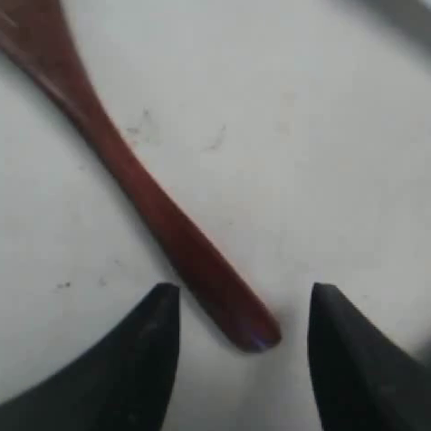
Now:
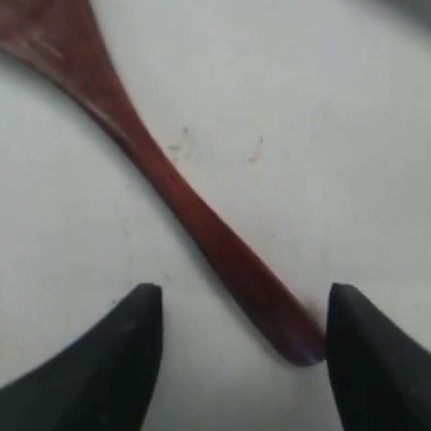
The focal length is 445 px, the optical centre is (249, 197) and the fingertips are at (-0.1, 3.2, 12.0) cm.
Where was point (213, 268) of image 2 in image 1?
[165, 255]
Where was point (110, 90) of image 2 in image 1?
[67, 65]
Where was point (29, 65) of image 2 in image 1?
out of view
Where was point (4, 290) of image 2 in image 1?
out of view
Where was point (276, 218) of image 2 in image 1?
[232, 207]
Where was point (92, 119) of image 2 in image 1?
[45, 95]
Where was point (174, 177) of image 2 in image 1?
[131, 162]
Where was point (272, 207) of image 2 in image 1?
[228, 196]
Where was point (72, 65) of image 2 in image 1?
[28, 35]
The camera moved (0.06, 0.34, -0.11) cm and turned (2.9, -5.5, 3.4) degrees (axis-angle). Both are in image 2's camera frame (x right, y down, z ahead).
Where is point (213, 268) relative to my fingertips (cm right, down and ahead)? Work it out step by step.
Match in image 1: (165, 255)
Lens distortion: small
Corrected for the turn = (165, 255) rotated by (-2.9, 5.5, -3.4) degrees = (212, 281)
Disparity in y = 281 - 268 = 13 px
Pixels from centre = 281 - 197 = 84 px
Depth = (focal length · move down - pixels from centre · move ahead) / disparity = (445 · 0.34 - 84 · (-0.11)) / 13 = (151.3 - (-9.24)) / 13 = 160.54 / 13 = 12.3 cm
Right of the camera = (x - centre x) · depth / focal length = (213 - 249) · 12.3 / 445 = -1.0 cm
Down from the camera = (y - centre y) · depth / focal length = (268 - 197) · 12.3 / 445 = 2.0 cm
Offset = (right, down, depth) - fingertips = (-1.0, 2.0, 12.3) - (-0.1, 3.2, 12.0) = (-0.9, -1.2, 0.3) cm
Between the fingers? maybe
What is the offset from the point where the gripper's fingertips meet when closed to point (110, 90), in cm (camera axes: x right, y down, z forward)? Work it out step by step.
Match in image 1: (67, 65)
Lens distortion: small
Corrected for the turn = (67, 65) rotated by (-2.9, 5.5, -3.4) degrees = (111, 102)
Disparity in y = 102 - 90 = 12 px
Pixels from centre = 102 - 197 = -95 px
Depth = (focal length · move down - pixels from centre · move ahead) / disparity = (445 · 0.34 - (-95) · (-0.11)) / 12 = (151.3 - 10.45) / 12 = 140.85 / 12 = 11.7 cm
Right of the camera = (x - centre x) · depth / focal length = (110 - 249) · 11.7 / 445 = -3.7 cm
Down from the camera = (y - centre y) · depth / focal length = (90 - 197) · 11.7 / 445 = -2.8 cm
Offset = (right, down, depth) - fingertips = (-3.7, -2.8, 11.7) - (-0.1, 3.2, 12.0) = (-3.6, -6.0, -0.3) cm
Between the fingers? no
